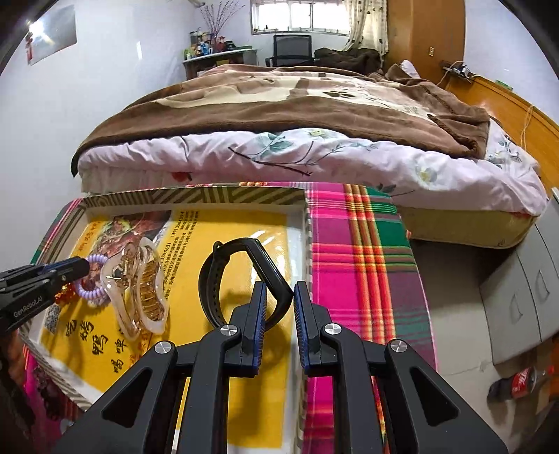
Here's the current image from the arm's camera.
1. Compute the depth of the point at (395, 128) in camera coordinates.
The point at (395, 128) sits about 21.1 inches away.
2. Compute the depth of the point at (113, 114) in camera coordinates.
The point at (113, 114) sits about 42.6 inches away.
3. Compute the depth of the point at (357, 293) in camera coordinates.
The point at (357, 293) sits about 6.5 inches away.
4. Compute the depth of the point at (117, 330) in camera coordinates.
The point at (117, 330) sits about 5.4 inches away.
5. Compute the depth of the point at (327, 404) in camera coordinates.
The point at (327, 404) sits about 4.3 inches away.
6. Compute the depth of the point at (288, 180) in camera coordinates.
The point at (288, 180) sits about 18.0 inches away.
